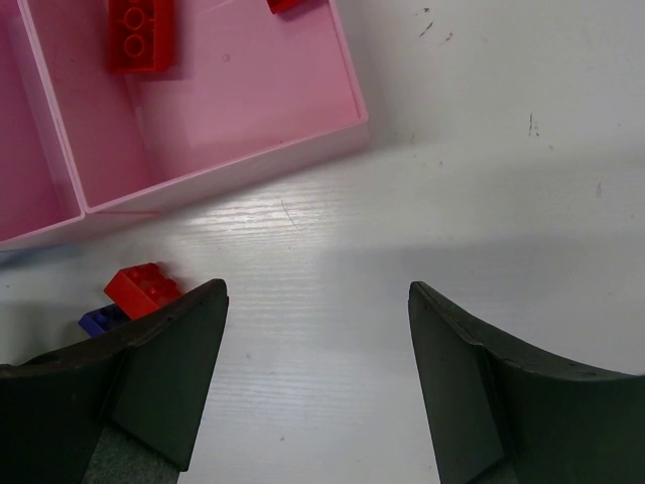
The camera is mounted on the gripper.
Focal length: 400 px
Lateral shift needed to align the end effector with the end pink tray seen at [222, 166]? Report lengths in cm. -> Left by 4.6 centimetres.
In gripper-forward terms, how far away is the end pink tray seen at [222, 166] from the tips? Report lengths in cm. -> 6.4 centimetres.
